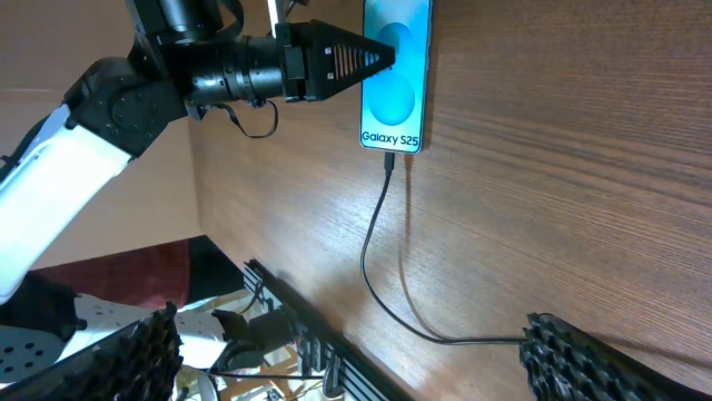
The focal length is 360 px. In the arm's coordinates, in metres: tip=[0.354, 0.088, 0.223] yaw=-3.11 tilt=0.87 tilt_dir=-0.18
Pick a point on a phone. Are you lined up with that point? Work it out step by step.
Phone: pixel (396, 18)
Going straight down, the gripper lands at: (617, 193)
Gap right in the image ≈ -0.200 m
Gap up in the image ≈ 0.135 m
Image right, in the arm's axes = (cos(yaw), sin(yaw)) = (cos(-3.11), sin(-3.11)) = (-1.000, -0.032)
Image up, in the arm's axes = (-sin(yaw), cos(yaw)) = (0.032, -1.000)
Move = gap right × image right + gap up × image up = -0.200 × (-1.000, -0.032) + 0.135 × (0.032, -1.000) = (0.204, -0.129) m
New position = tip + move = (0.354, 0.088) + (0.204, -0.129) = (0.558, -0.041) m
Length of the move = √(0.204² + (-0.129)²) = 0.241 m
Lined up (within 0.02 m)? 0.241 ≥ 0.02, so no
